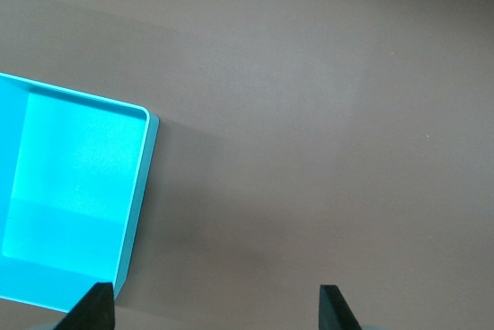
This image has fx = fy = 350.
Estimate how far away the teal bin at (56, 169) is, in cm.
54.4
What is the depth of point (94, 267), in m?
0.608
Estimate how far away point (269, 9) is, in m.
0.567
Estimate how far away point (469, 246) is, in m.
0.608
